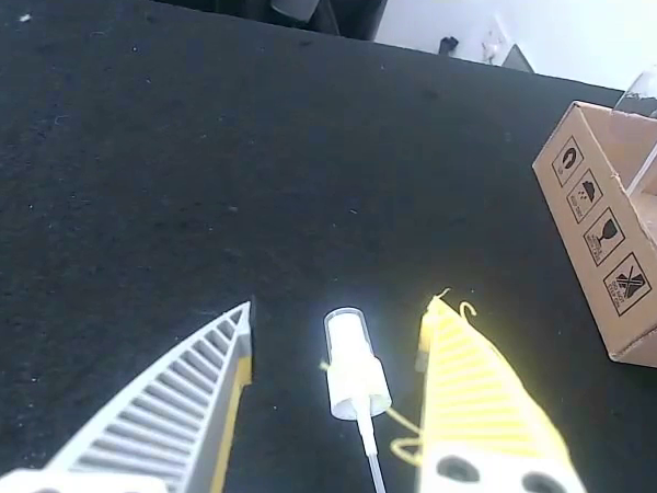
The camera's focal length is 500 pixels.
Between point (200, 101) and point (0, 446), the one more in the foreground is point (0, 446).
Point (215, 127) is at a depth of 31 centimetres.
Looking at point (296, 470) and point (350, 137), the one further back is point (350, 137).
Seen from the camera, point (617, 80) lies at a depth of 102 centimetres.
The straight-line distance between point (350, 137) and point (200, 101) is 10 centimetres.
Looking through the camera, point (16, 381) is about 18 centimetres away.
